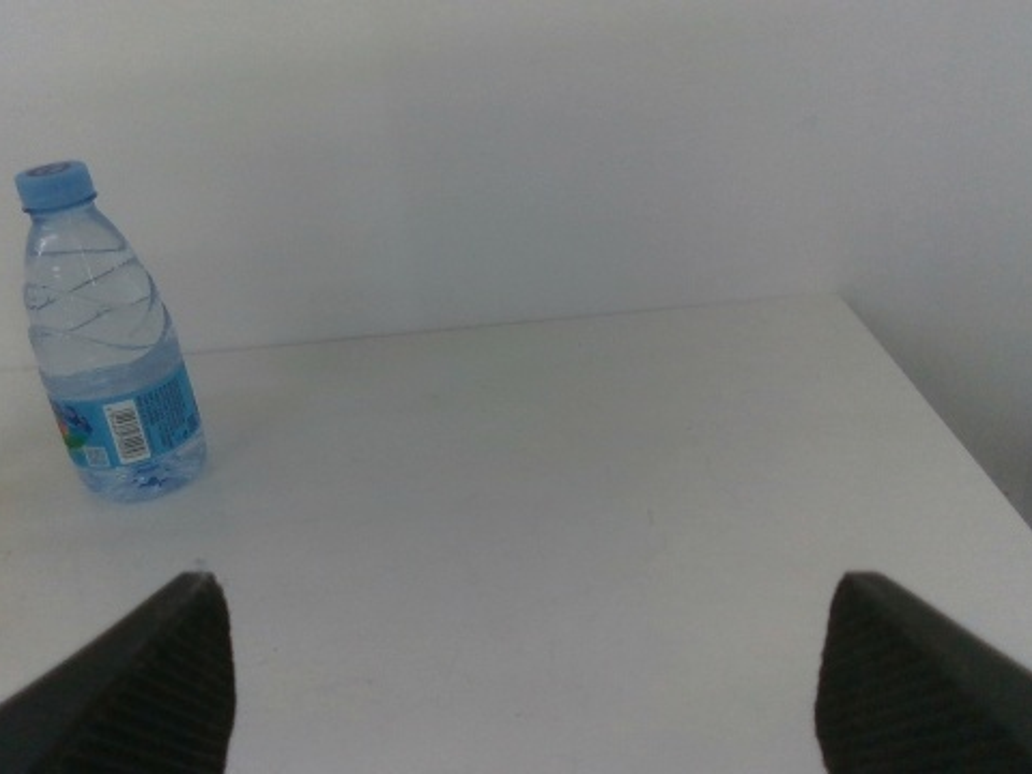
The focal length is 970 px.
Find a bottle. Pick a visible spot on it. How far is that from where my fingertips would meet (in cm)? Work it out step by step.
Where the fingertips would meet: at (529, 645), depth ~ 11.9 cm
Bottle: at (104, 342), depth ~ 46.0 cm
Ahead = object depth - fingertip depth = 46.0 - 11.9 = 34.1 cm
Right of the fingertips ~ -18.2 cm
Down from the fingertips ~ -5.2 cm
Distance = sqrt(ahead**2 + right**2 + down**2) = sqrt(34.1**2 + (-18.2)**2 + (-5.2)**2) = 39.0 cm
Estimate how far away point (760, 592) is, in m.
0.394
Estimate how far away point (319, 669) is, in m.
0.375
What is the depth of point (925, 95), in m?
0.580
